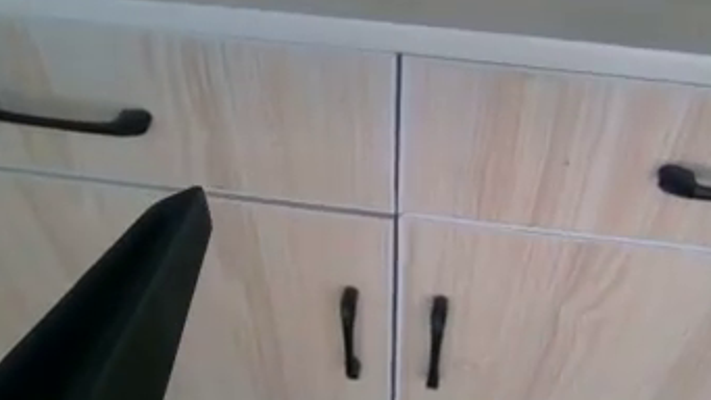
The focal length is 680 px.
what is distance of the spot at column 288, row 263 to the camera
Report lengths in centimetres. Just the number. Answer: 52.9
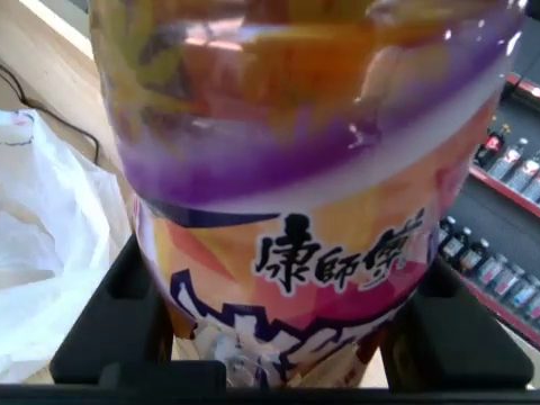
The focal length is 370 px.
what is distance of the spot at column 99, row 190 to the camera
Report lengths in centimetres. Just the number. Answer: 31.3
